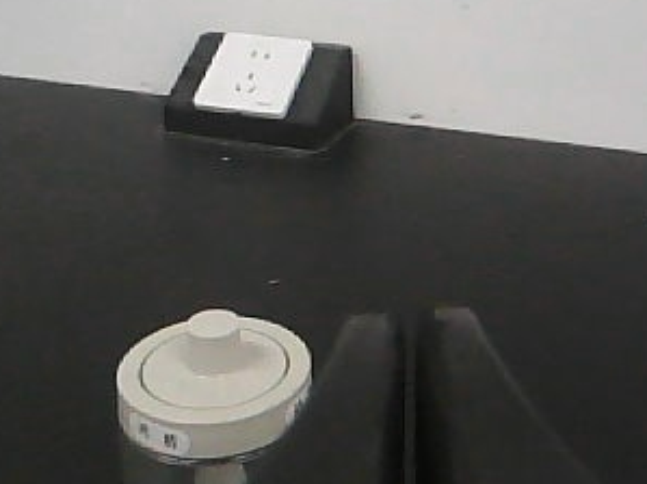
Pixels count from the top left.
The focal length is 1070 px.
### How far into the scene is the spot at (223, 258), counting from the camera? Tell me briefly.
Around 73 cm.

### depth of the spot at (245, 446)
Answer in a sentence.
It's roughly 44 cm from the lens.

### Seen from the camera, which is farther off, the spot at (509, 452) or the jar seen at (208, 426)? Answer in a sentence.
The jar seen at (208, 426) is the farther one.

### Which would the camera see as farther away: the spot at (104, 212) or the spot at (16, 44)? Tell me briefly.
Probably the spot at (16, 44).

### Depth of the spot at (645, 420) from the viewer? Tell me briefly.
Estimated at 56 cm.

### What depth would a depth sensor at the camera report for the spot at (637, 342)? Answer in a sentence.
That's 62 cm.

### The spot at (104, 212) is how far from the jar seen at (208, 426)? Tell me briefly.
Approximately 39 cm.

